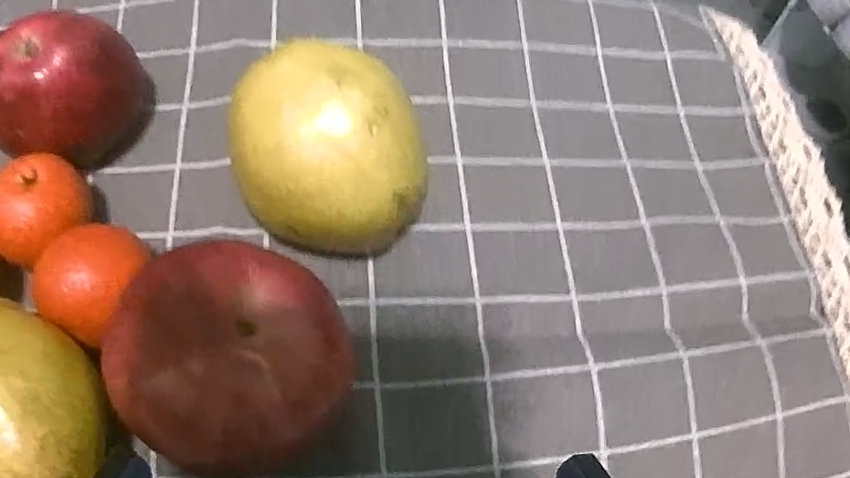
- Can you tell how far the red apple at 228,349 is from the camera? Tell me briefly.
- The depth is 14.3 centimeters.
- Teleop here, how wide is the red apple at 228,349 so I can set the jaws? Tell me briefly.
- My estimate is 6.8 centimeters.
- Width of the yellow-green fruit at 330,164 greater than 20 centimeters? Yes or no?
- No.
